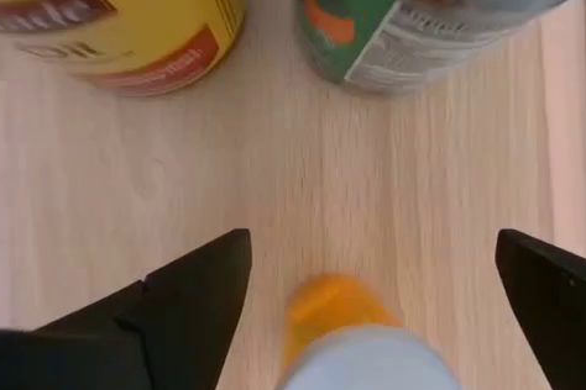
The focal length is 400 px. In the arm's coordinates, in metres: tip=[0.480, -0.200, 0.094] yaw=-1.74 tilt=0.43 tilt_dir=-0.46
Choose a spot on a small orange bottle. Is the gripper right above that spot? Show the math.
Small orange bottle: at (350, 340)
Spot straight below the gripper: (353, 230)
Offset right in the image: about -0.011 m
Offset up in the image: about -0.018 m
Image right, in the arm's axes = (cos(yaw), sin(yaw)) = (cos(-1.74), sin(-1.74)) = (-0.168, -0.986)
Image up, in the arm's axes = (-sin(yaw), cos(yaw)) = (0.986, -0.168)
Move = offset right * image right + offset up * image up = -0.011 * (-0.168, -0.986) + (-0.018) * (0.986, -0.168) = (-0.016, 0.014) m
New position = tip + move = (0.480, -0.200) + (-0.016, 0.014) = (0.464, -0.186) m
Distance to move = sqrt((-0.016)^2 + 0.014^2) = 0.021 m
Lined up (within 0.02 m)? 0.021 >= 0.02, so no
